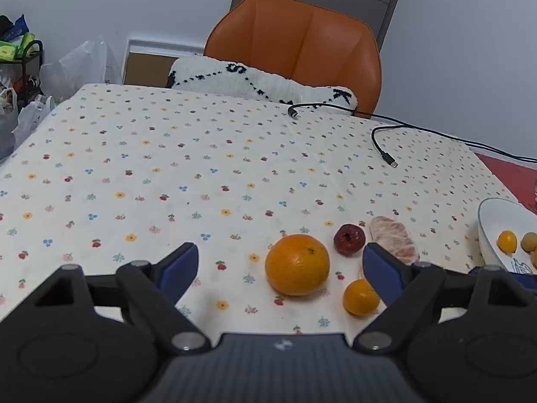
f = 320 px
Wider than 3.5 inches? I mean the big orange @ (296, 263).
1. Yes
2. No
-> 2.
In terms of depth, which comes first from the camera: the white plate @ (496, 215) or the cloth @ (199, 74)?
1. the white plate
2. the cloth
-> 1.
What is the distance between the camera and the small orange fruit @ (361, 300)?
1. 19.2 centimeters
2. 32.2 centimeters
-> 1.
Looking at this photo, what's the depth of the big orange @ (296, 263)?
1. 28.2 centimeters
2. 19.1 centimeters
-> 2.
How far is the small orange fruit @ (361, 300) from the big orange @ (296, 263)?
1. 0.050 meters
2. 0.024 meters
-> 1.
